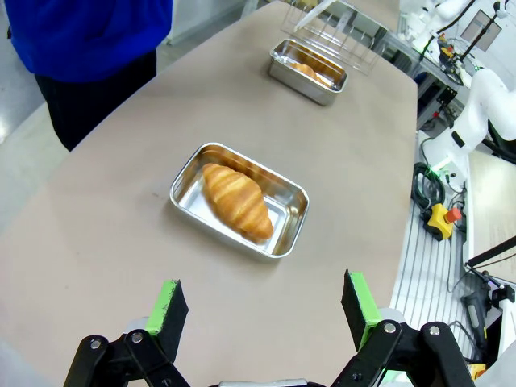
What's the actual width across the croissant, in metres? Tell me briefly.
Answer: The croissant: about 0.077m.
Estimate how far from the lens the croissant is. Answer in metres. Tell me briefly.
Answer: Estimated at 0.415m.
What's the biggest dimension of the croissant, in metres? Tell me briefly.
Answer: 0.124m, roughly.
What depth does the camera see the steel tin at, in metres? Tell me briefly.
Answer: About 0.429m from the camera.
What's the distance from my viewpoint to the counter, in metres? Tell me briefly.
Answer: 0.369m.
